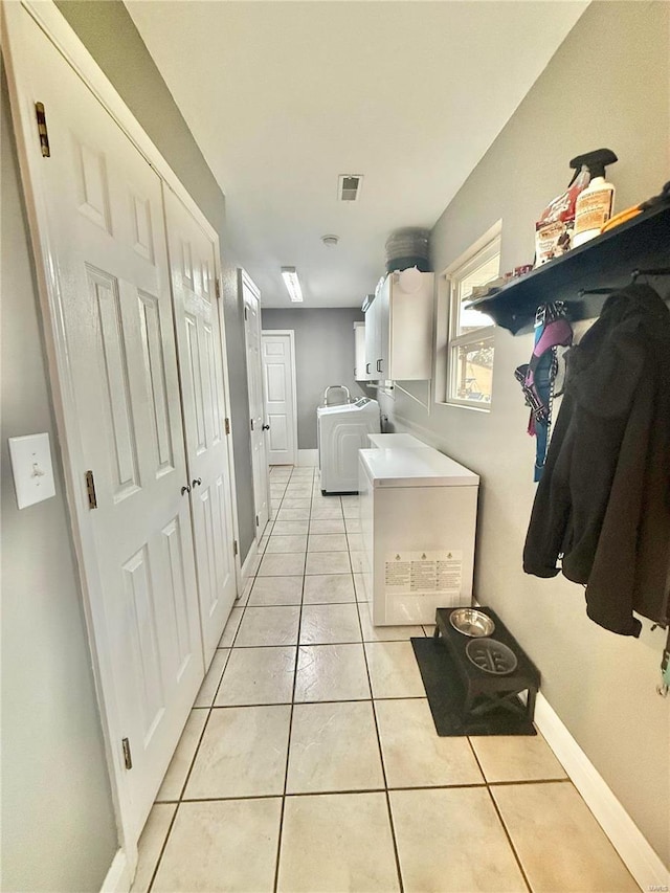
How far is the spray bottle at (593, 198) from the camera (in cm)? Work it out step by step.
Edge pixels: (592, 151), (593, 238)
Actual size ≈ 22.9 cm
Size in pixels = √((593 − 592)² + (238 − 151)²) = 87 px
Focal length ≈ 340 px
Depth = focal length × actual size ÷ size in pixels = 340 × 22.9 ÷ 87 = 89.5 cm
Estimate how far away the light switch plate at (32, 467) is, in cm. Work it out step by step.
Edge pixels: (27, 435), (37, 504)
Actual size ≈ 13.7 cm
Size in pixels = √((37 − 27)² + (504 − 435)²) = 70 px
Depth = focal length × actual size ÷ size in pixels = 340 × 13.7 ÷ 70 = 66.5 cm
